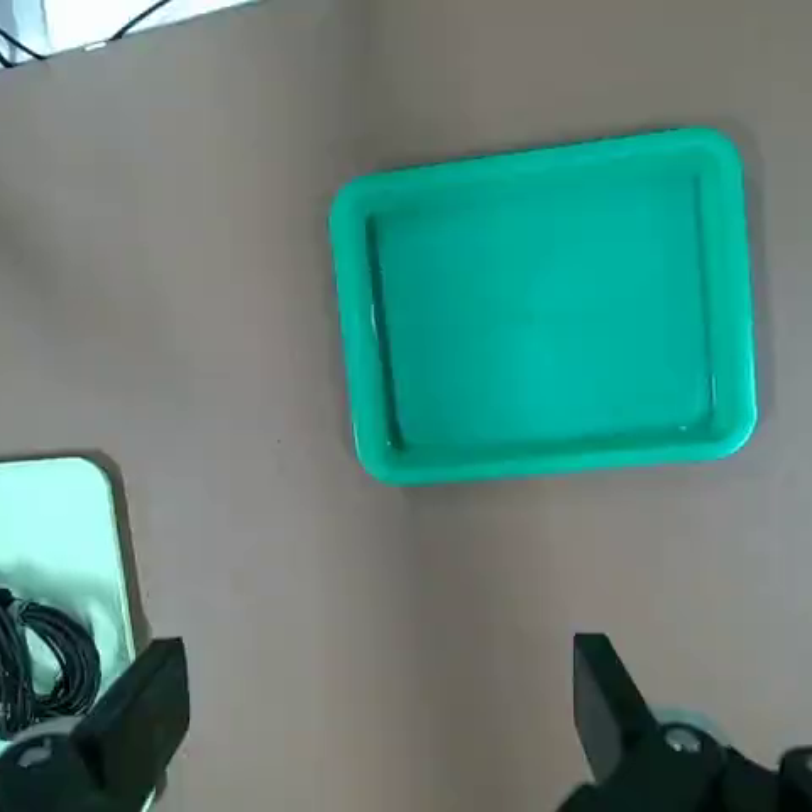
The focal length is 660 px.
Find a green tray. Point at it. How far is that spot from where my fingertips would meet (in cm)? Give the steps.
Where the fingertips would meet: pixel (385, 638), depth ≈ 15.6 cm
Green tray: pixel (548, 303), depth ≈ 56.7 cm
Ahead = object depth - fingertip depth = 56.7 - 15.6 = 41.1 cm
Right of the fingertips ≈ 11.8 cm
Down from the fingertips ≈ -14.6 cm
Total distance = √(ahead² + right² + down²) = √(41.1² + 11.8² + (-14.6)²) = 45.2 cm
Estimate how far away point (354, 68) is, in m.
0.57
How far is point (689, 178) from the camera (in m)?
0.54
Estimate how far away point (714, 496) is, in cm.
56.3
